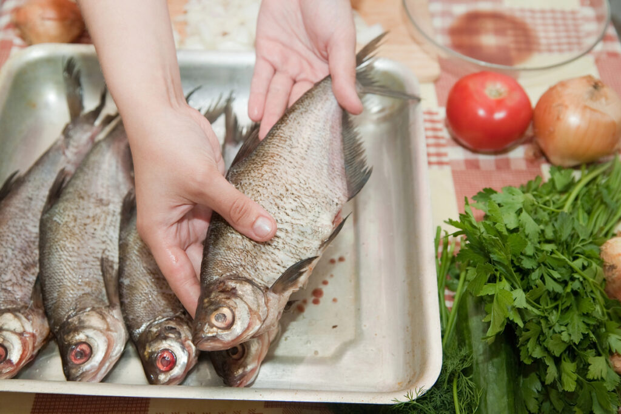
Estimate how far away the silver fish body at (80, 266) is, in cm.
94.2
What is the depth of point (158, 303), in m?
0.917
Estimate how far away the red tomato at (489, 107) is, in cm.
103.5
